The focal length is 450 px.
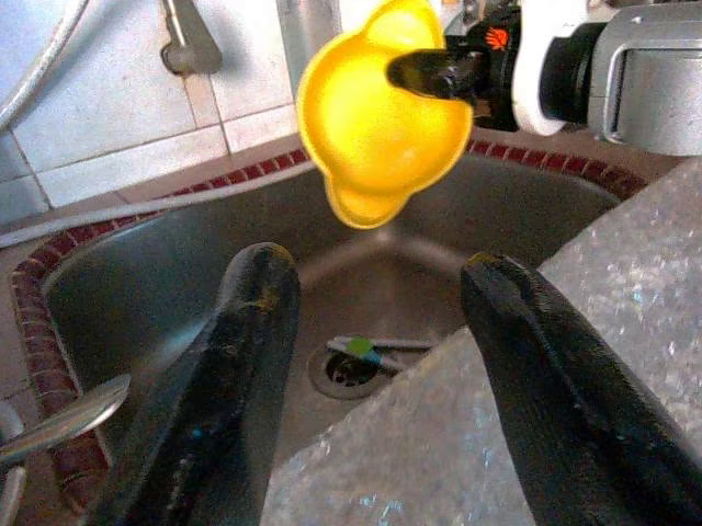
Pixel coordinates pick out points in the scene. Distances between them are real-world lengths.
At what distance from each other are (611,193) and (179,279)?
0.403 meters

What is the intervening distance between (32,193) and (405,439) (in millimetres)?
445

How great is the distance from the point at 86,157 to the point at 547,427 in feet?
1.597

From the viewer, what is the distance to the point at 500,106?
0.239 meters

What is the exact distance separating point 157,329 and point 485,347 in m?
0.403

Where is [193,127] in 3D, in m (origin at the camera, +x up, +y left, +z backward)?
(0.151, 0.178, -0.491)

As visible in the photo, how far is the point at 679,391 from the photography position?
138 mm

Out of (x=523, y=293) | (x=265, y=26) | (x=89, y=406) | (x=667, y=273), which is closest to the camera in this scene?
(x=523, y=293)

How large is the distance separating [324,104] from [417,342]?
0.255 m

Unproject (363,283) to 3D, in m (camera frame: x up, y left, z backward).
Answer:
(-0.025, -0.012, -0.540)

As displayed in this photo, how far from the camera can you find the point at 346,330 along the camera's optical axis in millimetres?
480

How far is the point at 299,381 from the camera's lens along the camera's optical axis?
1.397 feet

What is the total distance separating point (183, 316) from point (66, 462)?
10.93 inches

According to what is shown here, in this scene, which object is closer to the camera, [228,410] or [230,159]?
[228,410]

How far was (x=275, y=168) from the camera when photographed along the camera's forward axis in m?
0.485

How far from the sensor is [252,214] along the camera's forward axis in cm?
46.7

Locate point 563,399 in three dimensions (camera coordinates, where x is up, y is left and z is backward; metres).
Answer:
(-0.020, -0.030, -0.063)

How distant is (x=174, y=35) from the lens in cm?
40.9

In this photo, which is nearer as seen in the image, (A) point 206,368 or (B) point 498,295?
(A) point 206,368

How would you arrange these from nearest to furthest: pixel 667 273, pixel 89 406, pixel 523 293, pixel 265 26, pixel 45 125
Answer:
pixel 523 293, pixel 89 406, pixel 667 273, pixel 45 125, pixel 265 26

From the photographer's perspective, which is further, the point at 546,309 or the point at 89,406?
the point at 89,406

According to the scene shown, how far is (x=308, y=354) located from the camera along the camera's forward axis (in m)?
0.455

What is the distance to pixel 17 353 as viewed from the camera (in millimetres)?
247
